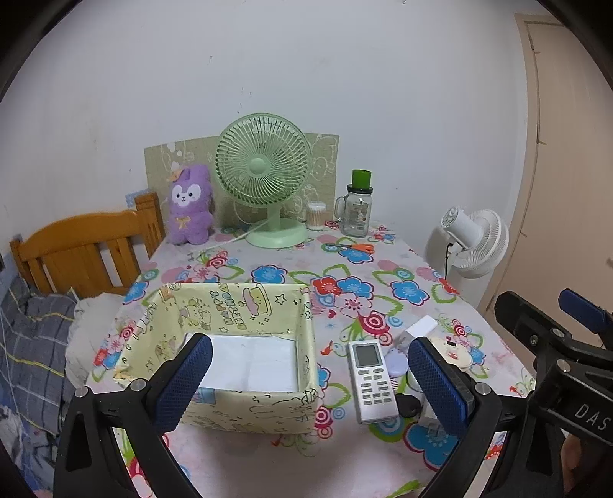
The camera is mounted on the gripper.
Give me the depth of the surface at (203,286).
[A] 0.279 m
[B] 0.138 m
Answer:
A
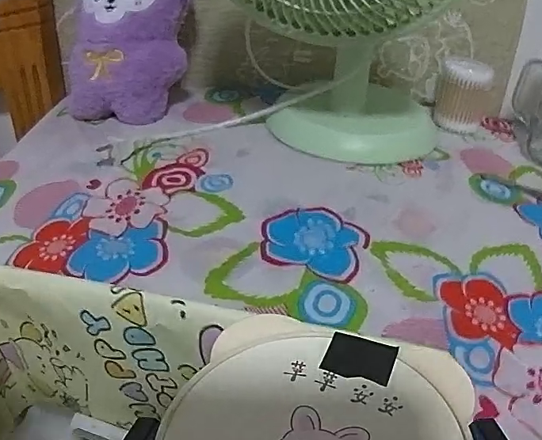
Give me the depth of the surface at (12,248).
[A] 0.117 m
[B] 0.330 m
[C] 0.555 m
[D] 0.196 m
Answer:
B
